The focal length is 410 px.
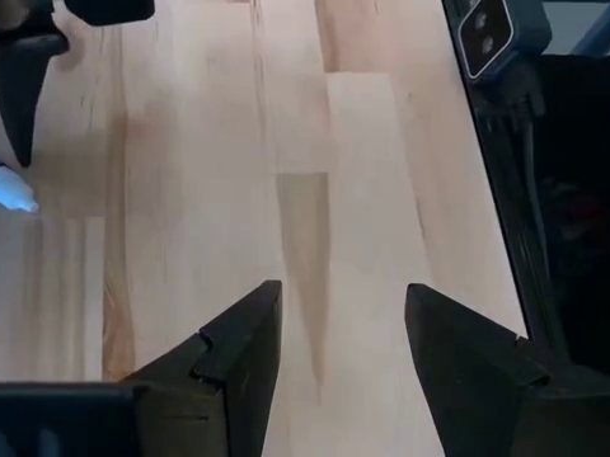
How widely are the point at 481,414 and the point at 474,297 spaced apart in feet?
0.586

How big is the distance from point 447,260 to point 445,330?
0.550ft

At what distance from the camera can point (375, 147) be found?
0.257 meters

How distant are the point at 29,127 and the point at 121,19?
7.6 cm

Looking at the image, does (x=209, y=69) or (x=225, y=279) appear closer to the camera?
(x=225, y=279)

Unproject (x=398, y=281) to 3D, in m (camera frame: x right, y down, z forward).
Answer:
(0.053, 0.030, 0.233)

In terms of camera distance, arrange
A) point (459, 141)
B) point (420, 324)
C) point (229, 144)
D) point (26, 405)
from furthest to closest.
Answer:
point (459, 141) > point (229, 144) > point (420, 324) > point (26, 405)

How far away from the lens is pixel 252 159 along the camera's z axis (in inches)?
9.64

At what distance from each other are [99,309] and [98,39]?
0.166 metres

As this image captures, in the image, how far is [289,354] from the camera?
8.42 inches

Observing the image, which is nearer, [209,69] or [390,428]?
[390,428]

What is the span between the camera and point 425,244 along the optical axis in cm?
24.2

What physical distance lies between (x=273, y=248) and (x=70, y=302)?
0.107m

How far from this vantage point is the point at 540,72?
0.953 ft

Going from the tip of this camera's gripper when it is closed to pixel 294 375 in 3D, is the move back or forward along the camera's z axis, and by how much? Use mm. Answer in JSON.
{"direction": "forward", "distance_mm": 102}

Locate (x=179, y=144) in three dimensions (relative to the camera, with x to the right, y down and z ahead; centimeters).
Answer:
(-7.3, -4.9, 24.2)

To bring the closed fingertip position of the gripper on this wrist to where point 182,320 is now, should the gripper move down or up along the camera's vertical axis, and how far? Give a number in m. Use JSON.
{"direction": "down", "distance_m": 0.027}

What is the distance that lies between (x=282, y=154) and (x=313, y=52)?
79mm

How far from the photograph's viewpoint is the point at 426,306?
0.090m

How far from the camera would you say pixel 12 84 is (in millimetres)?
192

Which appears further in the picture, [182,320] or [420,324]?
[182,320]

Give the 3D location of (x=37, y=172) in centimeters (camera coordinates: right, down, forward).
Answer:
(-14.6, -3.1, 22.7)

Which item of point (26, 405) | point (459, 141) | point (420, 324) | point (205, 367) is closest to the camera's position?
point (26, 405)

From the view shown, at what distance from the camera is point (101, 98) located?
0.804 feet

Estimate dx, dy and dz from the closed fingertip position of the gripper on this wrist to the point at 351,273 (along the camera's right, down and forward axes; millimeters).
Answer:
(14, 5, 122)

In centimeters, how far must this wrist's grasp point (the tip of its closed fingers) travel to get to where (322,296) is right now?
11.7

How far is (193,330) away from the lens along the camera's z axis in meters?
0.212
